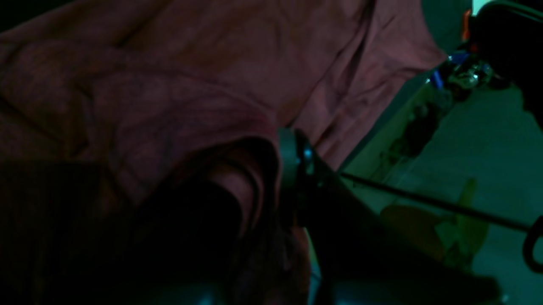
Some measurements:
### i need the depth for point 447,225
1.223 meters

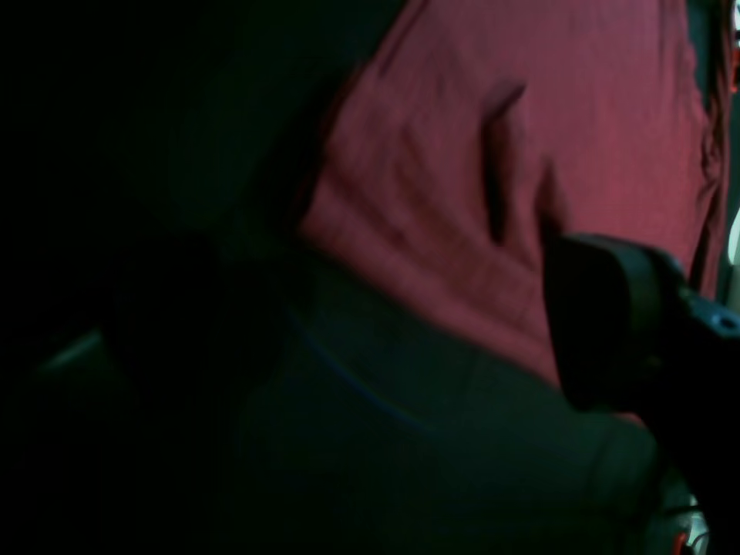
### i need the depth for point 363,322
0.179 meters

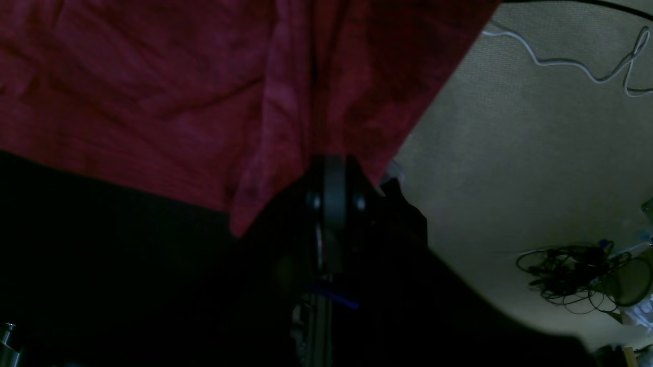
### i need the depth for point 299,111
0.118 meters

